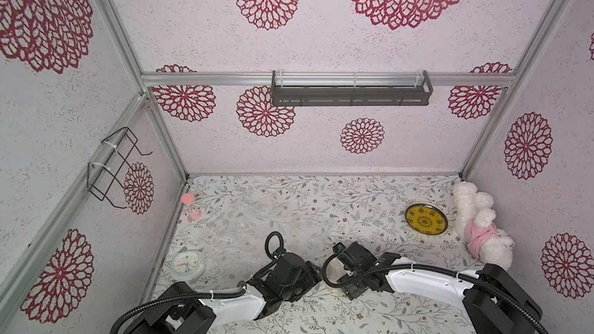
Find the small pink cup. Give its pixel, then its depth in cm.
(195, 213), 108.3 cm
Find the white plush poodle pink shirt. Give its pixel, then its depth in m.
(476, 215), 0.938 m
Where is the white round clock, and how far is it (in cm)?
(188, 264), 94.5 cm
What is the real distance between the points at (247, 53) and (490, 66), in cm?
75.9
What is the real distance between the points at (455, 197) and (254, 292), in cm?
79.2
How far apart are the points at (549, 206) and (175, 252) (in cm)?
116.2
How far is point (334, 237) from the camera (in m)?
1.05
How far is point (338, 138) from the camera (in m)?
1.16
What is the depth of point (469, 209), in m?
1.00
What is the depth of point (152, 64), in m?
0.92
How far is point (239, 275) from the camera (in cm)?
95.7
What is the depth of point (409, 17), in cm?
83.0
